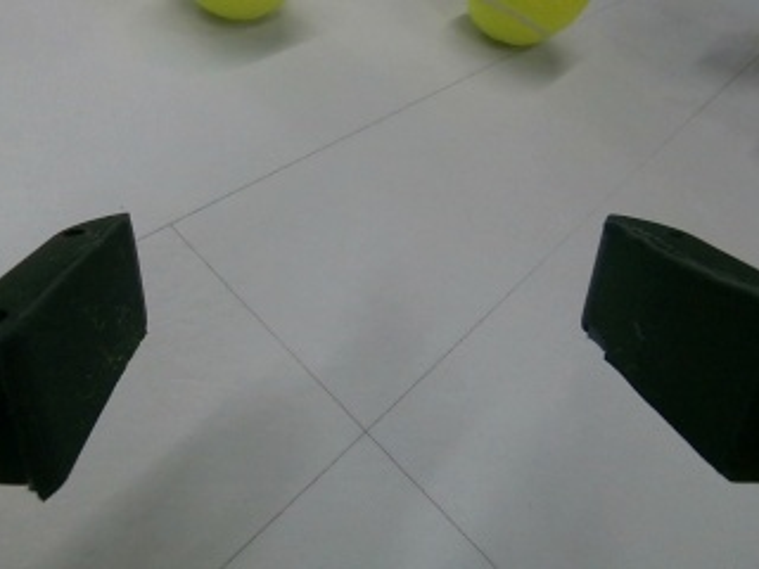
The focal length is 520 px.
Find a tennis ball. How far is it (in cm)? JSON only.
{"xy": [525, 27], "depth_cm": 26.0}
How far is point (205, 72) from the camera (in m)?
0.221
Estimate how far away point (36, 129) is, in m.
0.183
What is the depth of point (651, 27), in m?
0.345
